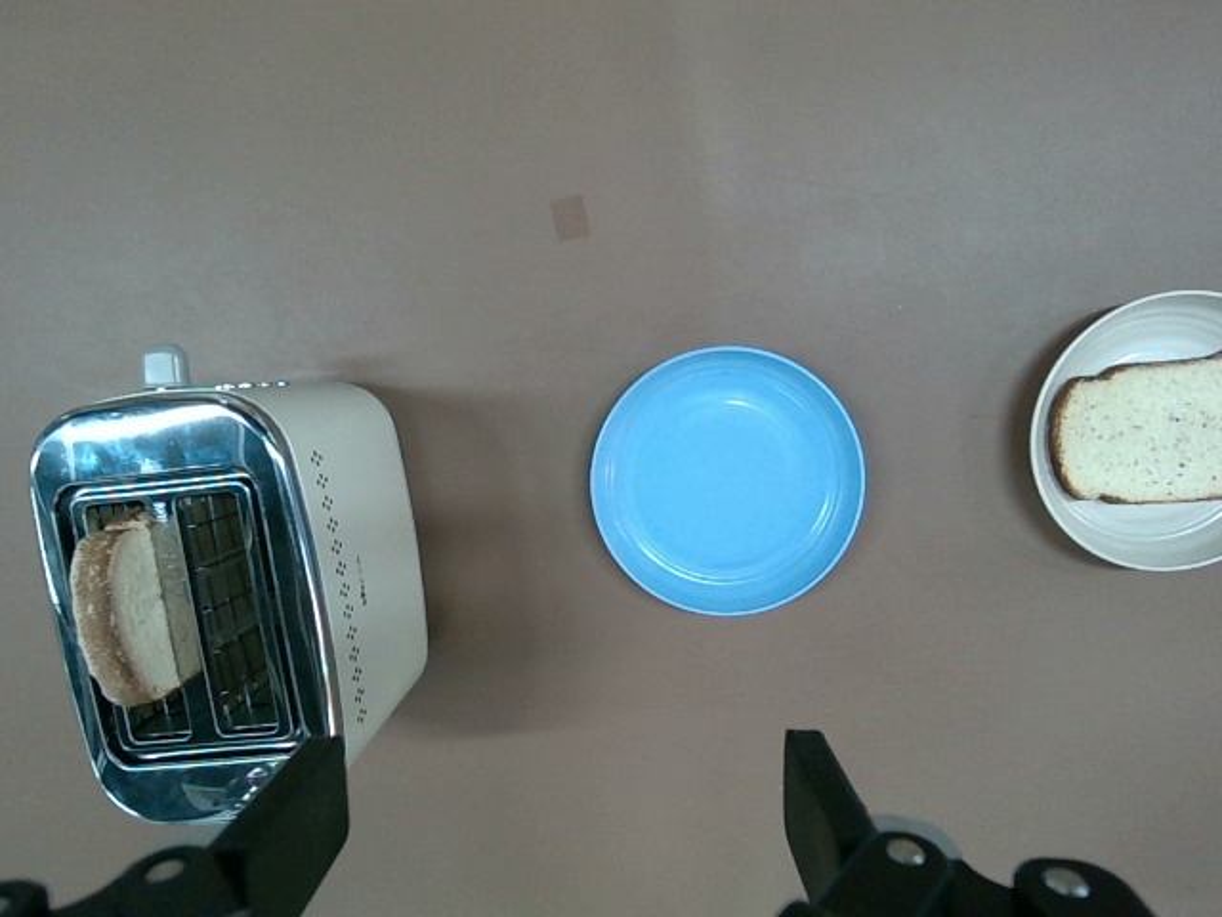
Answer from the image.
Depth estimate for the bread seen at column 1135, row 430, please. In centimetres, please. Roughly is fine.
About 52 centimetres.
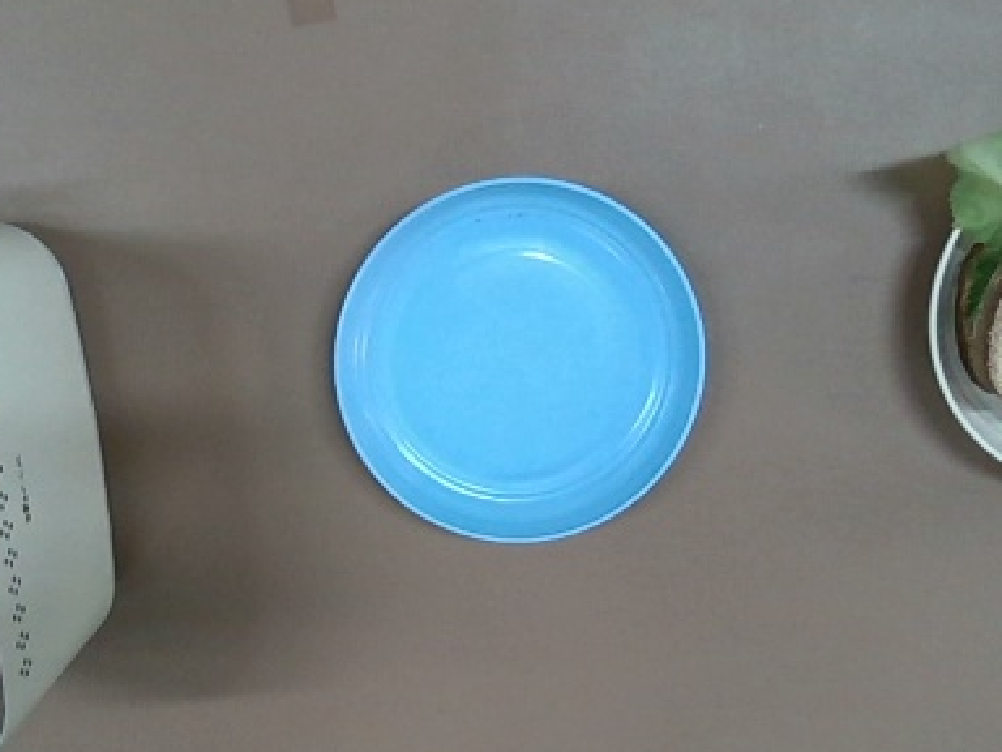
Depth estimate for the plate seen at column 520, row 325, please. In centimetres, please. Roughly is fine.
About 56 centimetres.
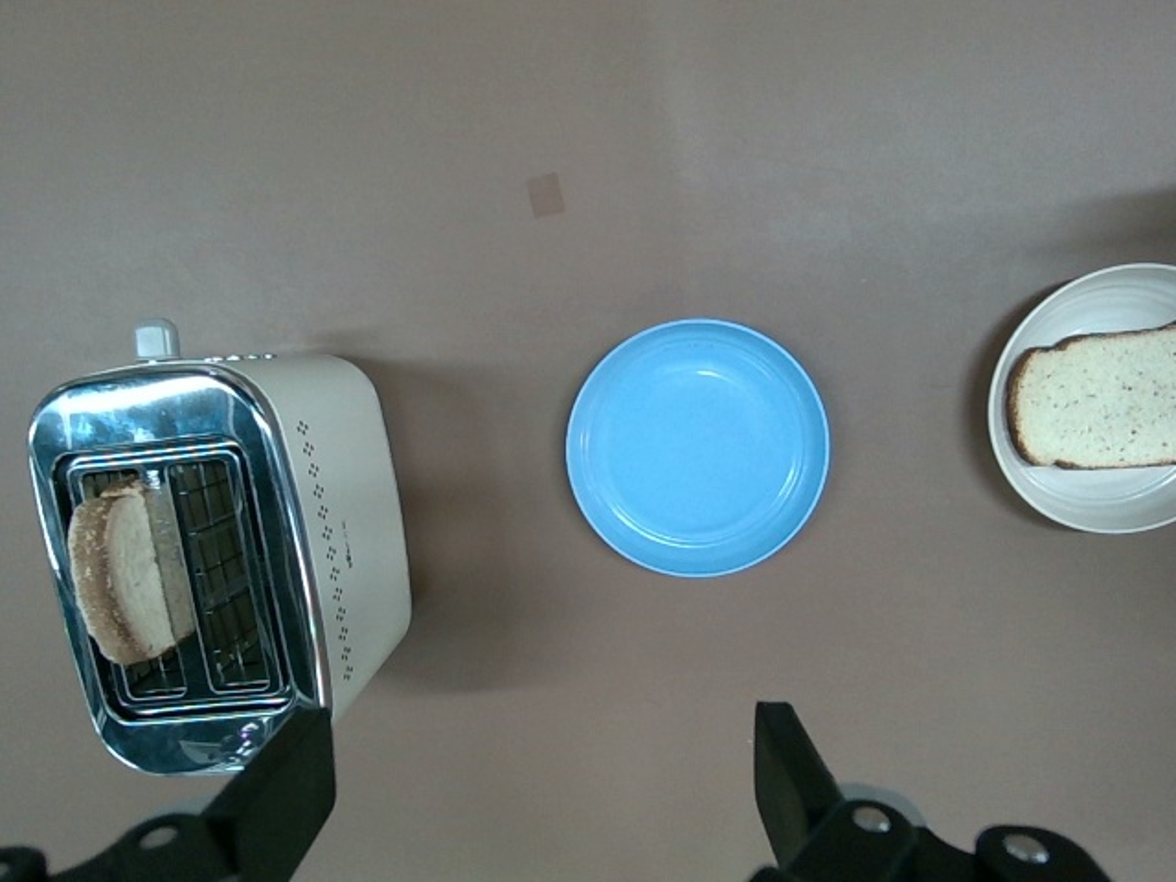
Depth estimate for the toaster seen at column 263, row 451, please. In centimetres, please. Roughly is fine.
About 40 centimetres.
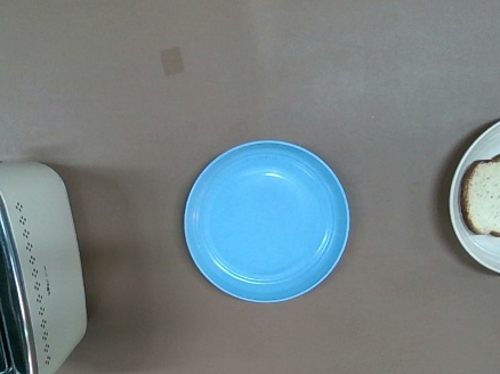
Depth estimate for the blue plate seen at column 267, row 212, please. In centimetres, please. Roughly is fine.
About 55 centimetres.
